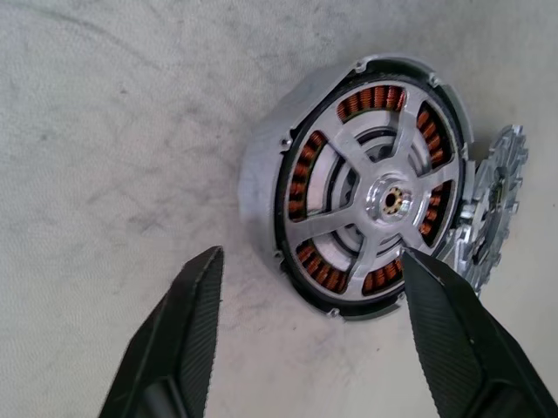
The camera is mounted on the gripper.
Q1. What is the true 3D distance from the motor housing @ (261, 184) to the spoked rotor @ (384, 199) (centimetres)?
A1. My estimate is 4.5 centimetres.

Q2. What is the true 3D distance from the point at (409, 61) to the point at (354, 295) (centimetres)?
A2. My estimate is 8.6 centimetres.

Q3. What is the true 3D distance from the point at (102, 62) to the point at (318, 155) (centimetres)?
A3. My estimate is 6.8 centimetres.

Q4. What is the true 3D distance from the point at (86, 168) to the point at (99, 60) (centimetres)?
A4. My estimate is 3.0 centimetres.

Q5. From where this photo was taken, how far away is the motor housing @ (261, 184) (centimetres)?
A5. 10.8 centimetres from the camera.

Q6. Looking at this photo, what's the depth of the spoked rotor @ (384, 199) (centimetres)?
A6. It's roughly 12.0 centimetres from the lens.

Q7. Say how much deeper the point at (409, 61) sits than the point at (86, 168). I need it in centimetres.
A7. My estimate is 2.2 centimetres.

